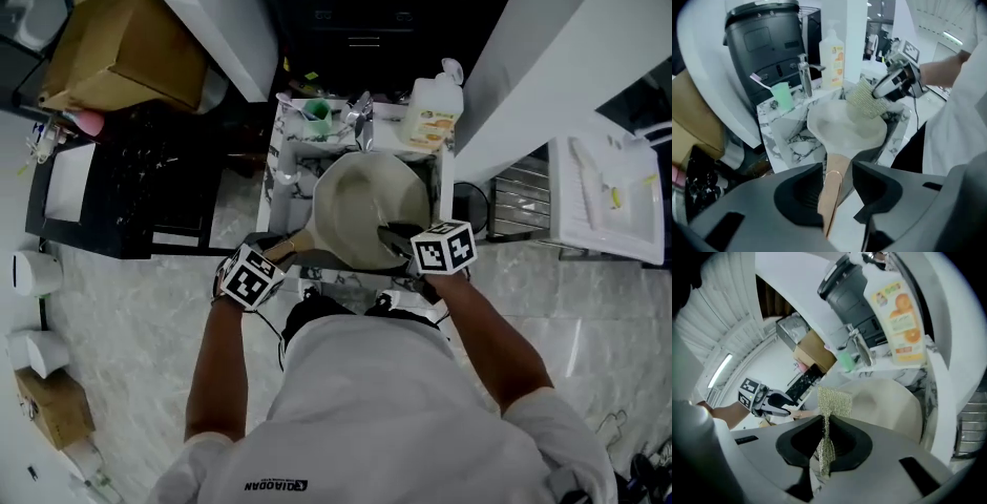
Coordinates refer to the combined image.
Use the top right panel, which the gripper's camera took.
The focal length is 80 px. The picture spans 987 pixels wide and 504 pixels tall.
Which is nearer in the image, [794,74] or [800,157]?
[800,157]

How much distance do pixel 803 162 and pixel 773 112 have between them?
24.6cm

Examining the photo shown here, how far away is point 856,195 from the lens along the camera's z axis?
194 millimetres

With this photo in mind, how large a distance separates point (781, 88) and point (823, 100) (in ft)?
0.648

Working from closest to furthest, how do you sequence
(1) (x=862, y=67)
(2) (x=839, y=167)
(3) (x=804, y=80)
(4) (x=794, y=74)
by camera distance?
(2) (x=839, y=167) < (3) (x=804, y=80) < (4) (x=794, y=74) < (1) (x=862, y=67)

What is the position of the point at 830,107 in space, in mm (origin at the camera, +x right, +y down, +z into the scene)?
(7, -94, 423)

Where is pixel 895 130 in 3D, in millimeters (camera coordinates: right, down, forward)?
(178, 13, 191)

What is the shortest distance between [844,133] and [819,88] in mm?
274

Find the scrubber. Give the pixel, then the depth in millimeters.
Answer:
[866,98], 221 millimeters

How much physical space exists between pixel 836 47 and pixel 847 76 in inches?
12.26

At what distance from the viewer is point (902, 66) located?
0.139 metres

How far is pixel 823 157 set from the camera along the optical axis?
33.1 cm

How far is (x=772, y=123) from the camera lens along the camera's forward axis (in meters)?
0.289

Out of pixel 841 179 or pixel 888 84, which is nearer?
pixel 841 179

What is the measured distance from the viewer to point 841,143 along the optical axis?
0.355m

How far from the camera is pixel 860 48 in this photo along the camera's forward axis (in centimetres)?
44.2

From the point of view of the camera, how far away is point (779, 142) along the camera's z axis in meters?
0.224

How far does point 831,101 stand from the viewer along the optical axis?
0.422 meters
